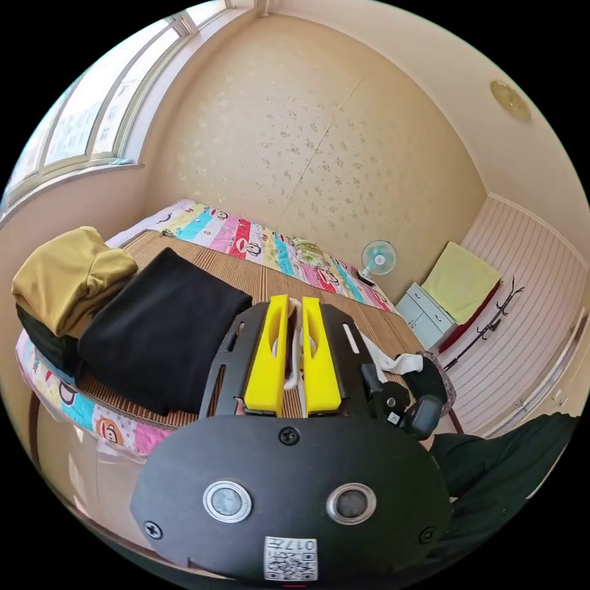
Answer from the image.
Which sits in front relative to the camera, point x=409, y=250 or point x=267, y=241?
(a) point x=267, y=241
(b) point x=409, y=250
(a) point x=267, y=241
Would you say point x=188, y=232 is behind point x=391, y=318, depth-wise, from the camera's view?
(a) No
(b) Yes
(a) No
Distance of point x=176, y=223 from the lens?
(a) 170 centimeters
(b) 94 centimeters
(b) 94 centimeters
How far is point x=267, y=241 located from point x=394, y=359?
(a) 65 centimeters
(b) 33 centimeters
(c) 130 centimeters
(c) 130 centimeters
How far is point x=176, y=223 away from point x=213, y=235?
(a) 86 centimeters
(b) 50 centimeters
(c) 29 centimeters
(c) 29 centimeters
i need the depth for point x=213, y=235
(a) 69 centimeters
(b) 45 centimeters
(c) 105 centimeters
(c) 105 centimeters
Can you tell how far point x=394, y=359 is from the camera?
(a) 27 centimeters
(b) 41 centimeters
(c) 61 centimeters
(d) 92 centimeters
(d) 92 centimeters
